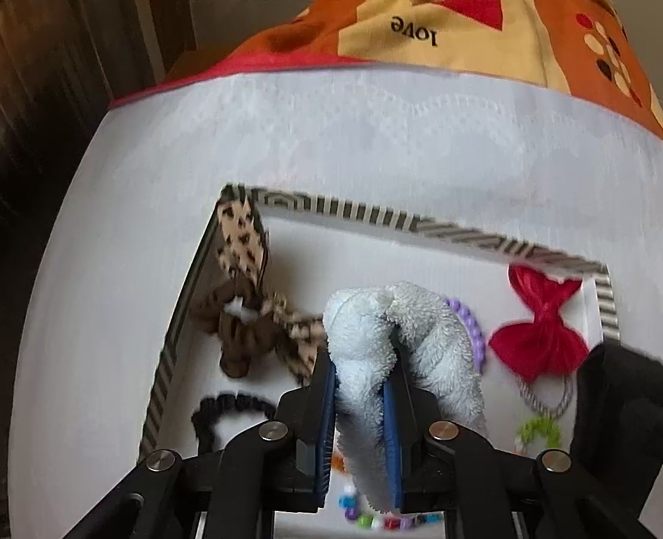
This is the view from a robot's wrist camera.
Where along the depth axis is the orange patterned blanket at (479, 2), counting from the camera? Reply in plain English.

The range from the camera to the orange patterned blanket at (479, 2) is 314 millimetres.

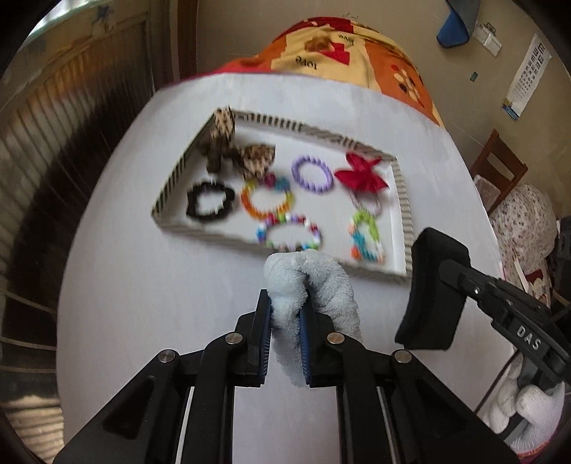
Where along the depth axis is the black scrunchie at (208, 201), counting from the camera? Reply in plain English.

The range from the camera to the black scrunchie at (208, 201) is 272 millimetres.

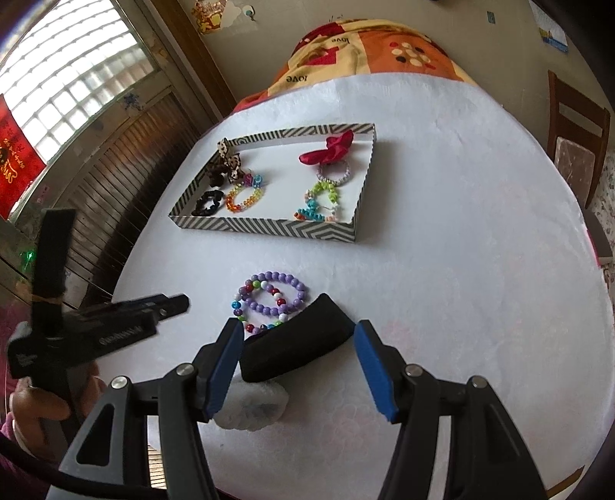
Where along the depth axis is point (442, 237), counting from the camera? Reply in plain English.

The range from the camera to point (442, 237) is 235 millimetres.

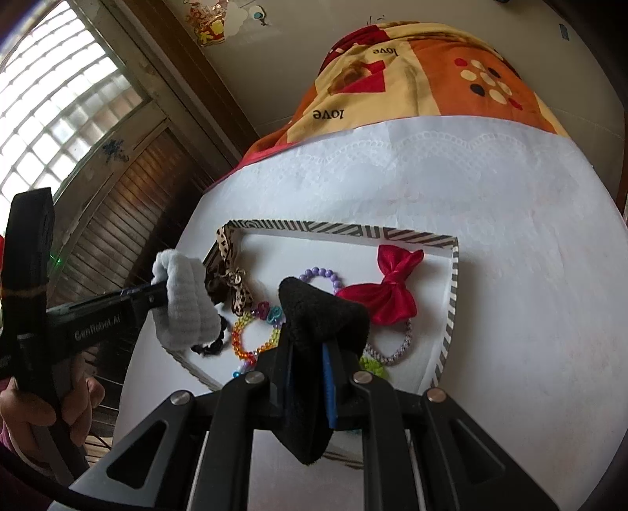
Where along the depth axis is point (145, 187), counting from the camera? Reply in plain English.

The range from the camera to point (145, 187) is 473 millimetres.

